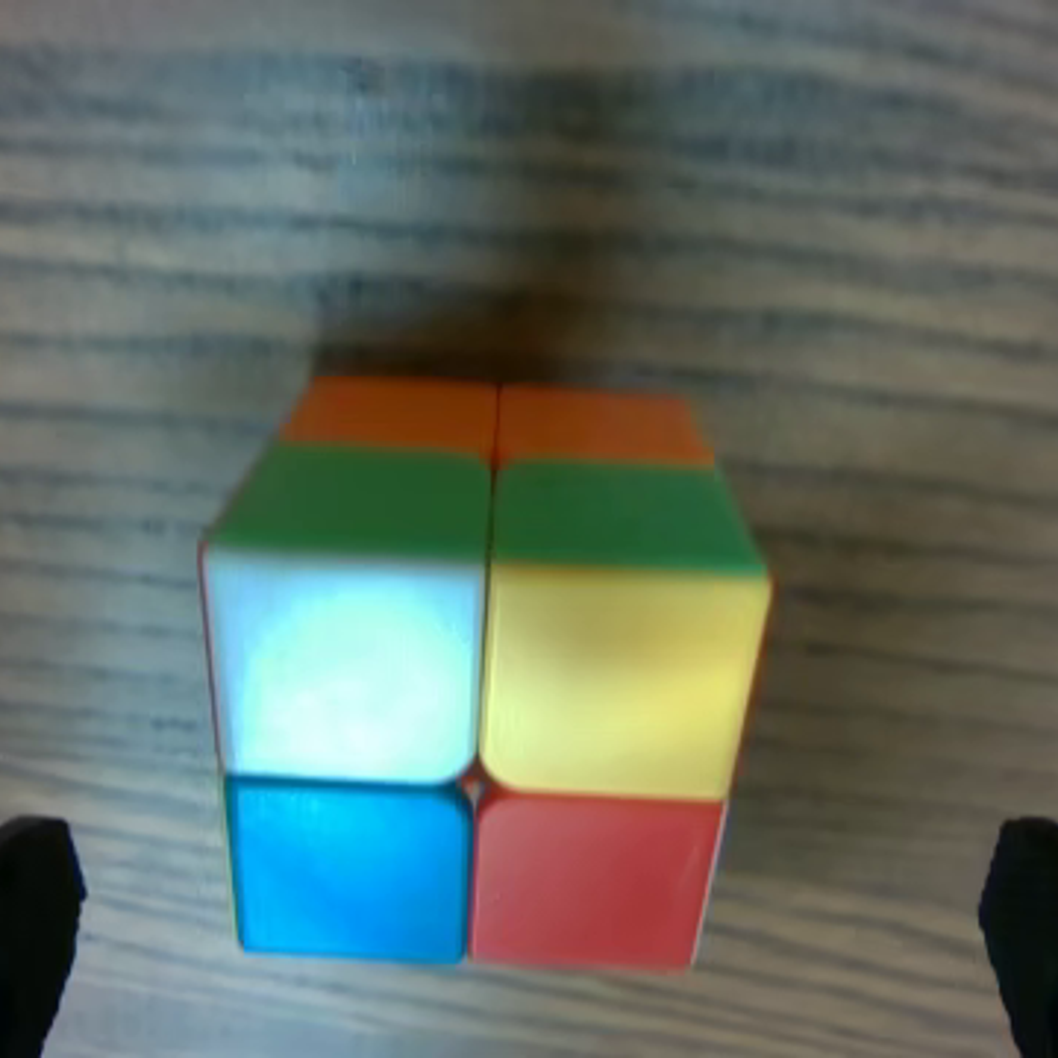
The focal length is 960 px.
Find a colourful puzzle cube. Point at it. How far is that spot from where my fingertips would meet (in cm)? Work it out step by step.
Where the fingertips would meet: at (515, 875), depth ≈ 9.5 cm
Colourful puzzle cube: at (483, 568), depth ≈ 8.2 cm
Forward = object depth − fingertip depth = 8.2 − 9.5 = -1.3 cm
Right of the fingertips ≈ -0.3 cm
Down from the fingertips ≈ -3.1 cm
Distance = √(forward² + right² + down²) = √((-1.3)² + (-0.3)² + (-3.1)²) = 3.4 cm
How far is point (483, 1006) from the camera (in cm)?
17.7
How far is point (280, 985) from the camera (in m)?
0.174
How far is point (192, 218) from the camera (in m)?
0.117
